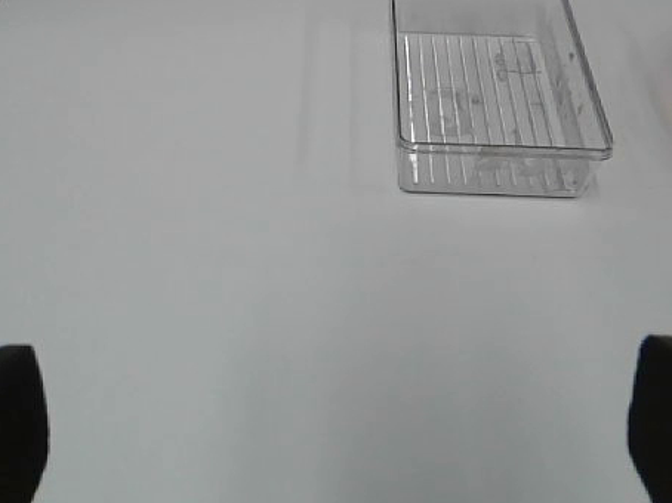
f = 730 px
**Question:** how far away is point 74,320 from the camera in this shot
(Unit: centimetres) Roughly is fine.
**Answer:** 41 centimetres.

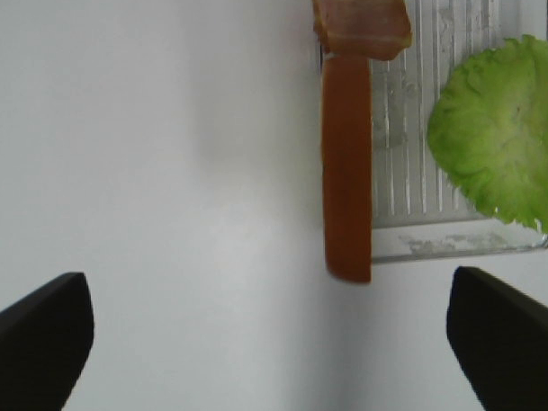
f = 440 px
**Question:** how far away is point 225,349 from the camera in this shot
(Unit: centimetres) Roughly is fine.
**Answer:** 34 centimetres.

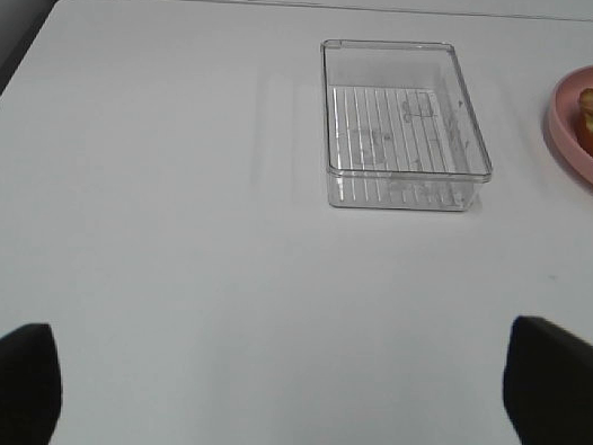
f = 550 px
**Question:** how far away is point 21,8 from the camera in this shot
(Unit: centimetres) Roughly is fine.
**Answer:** 68 centimetres.

